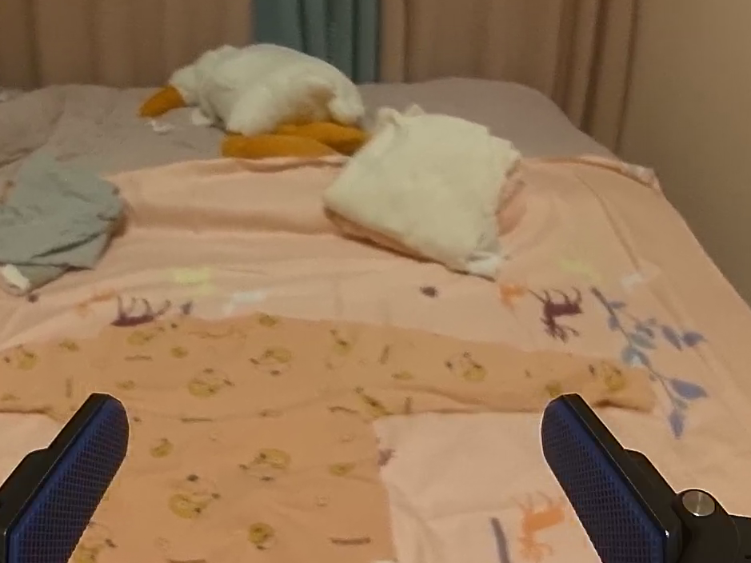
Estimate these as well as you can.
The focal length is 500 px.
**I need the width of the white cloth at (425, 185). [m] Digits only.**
0.241

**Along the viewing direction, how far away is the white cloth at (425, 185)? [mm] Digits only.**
719

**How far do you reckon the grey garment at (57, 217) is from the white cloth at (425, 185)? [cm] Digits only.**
60.2

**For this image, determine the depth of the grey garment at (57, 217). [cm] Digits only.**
73.5

